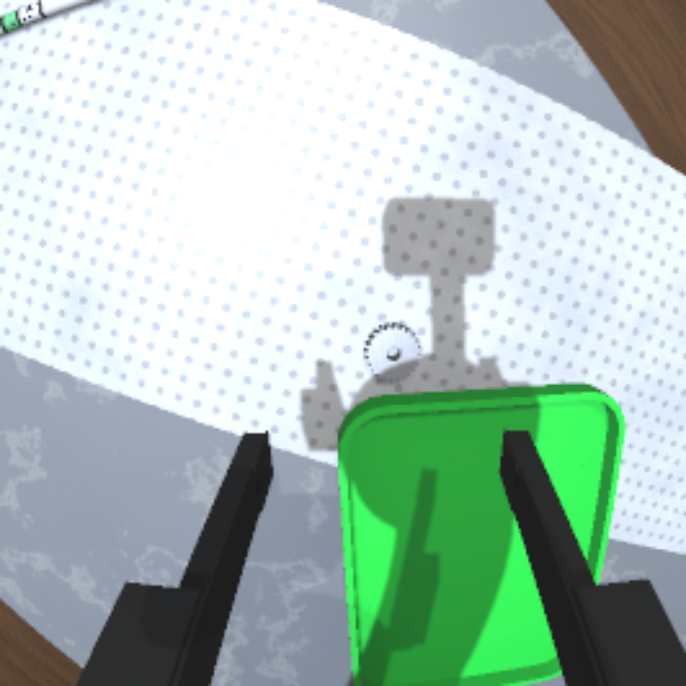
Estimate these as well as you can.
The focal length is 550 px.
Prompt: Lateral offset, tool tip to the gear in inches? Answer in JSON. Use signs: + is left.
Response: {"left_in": -0.4}

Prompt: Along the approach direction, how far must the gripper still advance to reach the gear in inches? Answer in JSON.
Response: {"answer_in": 4.4}

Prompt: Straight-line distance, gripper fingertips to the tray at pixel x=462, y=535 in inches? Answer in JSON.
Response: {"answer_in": 6.8}

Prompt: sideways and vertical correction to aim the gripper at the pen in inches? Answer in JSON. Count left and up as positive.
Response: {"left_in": 6.3, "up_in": 7.0}

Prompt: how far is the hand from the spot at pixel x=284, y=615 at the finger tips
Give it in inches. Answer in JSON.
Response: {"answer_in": 8.4}

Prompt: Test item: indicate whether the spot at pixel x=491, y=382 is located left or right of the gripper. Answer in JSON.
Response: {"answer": "right"}

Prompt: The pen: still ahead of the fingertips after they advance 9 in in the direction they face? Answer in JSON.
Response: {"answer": false}

